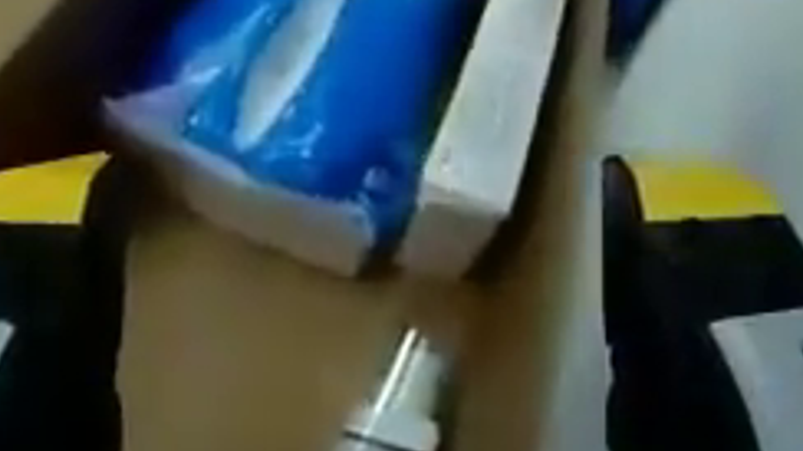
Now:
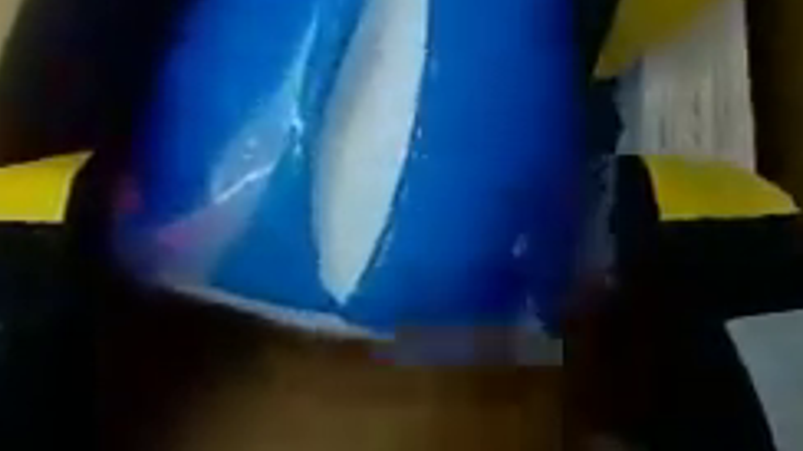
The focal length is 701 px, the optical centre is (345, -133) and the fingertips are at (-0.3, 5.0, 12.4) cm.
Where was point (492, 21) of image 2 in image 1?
[383, 35]
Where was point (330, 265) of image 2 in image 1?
[239, 140]
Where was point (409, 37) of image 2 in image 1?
[317, 32]
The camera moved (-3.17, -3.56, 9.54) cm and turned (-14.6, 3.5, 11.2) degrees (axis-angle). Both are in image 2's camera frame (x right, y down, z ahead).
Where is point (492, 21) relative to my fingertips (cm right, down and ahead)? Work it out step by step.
Match in image 1: (383, 35)
Lens distortion: small
Corrected for the turn = (383, 35) rotated by (14.6, -3.5, -11.2) degrees = (354, -152)
Disparity in y = -152 - 21 = -173 px
Pixels from centre = -152 - (-133) = -19 px
Depth = (focal length * move down - pixels from centre * move ahead) / disparity = (701 * (-3.56) - (-19) * 9.54) / (-173) = (-2495.56 - (-181.26)) / (-173) = -2314.3 / (-173) = 13.4 cm
Right of the camera = (x - centre x) * depth / focal length = (492 - 345) * 13.4 / 701 = 2.8 cm
Down from the camera = (y - centre y) * depth / focal length = (21 - (-133)) * 13.4 / 701 = 2.9 cm
From the fingertips = (right, down, depth) - fingertips = (2.8, 2.9, 13.4) - (-0.3, 5.0, 12.4) = (3.1, -2.1, 1.0) cm
Between the fingers? no
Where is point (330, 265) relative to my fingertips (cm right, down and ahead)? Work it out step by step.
Match in image 1: (239, 140)
Lens distortion: noticeable, but triangulation still works here
Corrected for the turn = (239, 140) rotated by (14.6, -3.5, -11.2) degrees = (239, -30)
Disparity in y = -30 - 265 = -295 px
Pixels from centre = -30 - (-133) = 103 px
Depth = (focal length * move down - pixels from centre * move ahead) / disparity = (701 * (-3.56) - 103 * 9.54) / (-295) = (-2495.56 - 982.62) / (-295) = -3478.18 / (-295) = 11.8 cm
Right of the camera ~ -0.3 cm
Down from the camera ~ 7.6 cm
From the fingertips = (right, down, depth) - fingertips = (-0.3, 7.6, 11.8) - (-0.3, 5.0, 12.4) = (0.0, 2.6, -0.6) cm
Between the fingers? no
